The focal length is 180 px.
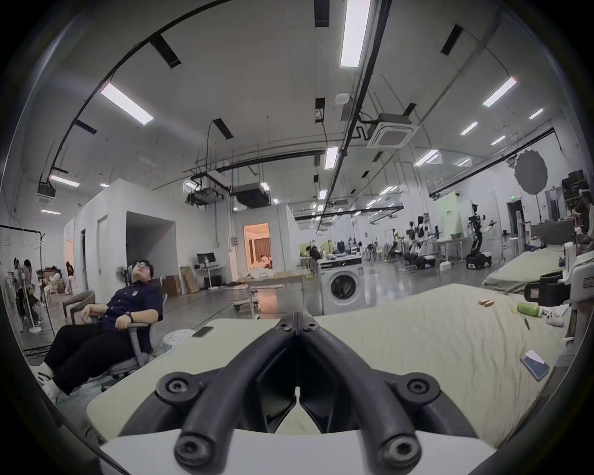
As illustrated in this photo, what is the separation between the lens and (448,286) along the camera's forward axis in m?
1.058

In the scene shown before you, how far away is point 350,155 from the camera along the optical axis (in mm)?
7766

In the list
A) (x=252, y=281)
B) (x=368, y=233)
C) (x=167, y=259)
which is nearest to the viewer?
(x=252, y=281)

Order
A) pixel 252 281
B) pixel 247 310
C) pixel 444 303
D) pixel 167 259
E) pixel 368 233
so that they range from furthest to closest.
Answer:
pixel 368 233 > pixel 167 259 > pixel 247 310 > pixel 252 281 > pixel 444 303

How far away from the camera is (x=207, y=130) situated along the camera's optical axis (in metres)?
4.816

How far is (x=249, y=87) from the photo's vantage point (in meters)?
3.436

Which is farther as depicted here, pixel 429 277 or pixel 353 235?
pixel 353 235

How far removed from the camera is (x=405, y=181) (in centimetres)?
647.6

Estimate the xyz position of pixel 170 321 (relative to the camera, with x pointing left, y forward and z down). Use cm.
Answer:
(225.8, 236.5, 150.0)

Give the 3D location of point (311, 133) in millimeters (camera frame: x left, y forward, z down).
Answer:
(-534, 5931, -3994)

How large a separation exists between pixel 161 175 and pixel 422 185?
12.188 m

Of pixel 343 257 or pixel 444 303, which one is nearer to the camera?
pixel 444 303

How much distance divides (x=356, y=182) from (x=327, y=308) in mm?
8708

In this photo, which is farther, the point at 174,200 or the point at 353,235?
the point at 353,235

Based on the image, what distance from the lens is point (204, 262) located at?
5.615 m

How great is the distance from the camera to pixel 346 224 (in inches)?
352.41

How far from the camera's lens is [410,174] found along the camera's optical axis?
6.453 metres

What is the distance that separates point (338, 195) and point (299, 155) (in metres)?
5.171

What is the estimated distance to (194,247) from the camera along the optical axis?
18.440 ft

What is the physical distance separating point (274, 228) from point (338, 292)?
547.2cm

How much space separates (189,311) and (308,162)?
7946mm

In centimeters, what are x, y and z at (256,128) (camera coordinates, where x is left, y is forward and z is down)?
(144.4, 529.1, -386.3)

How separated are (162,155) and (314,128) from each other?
6219mm
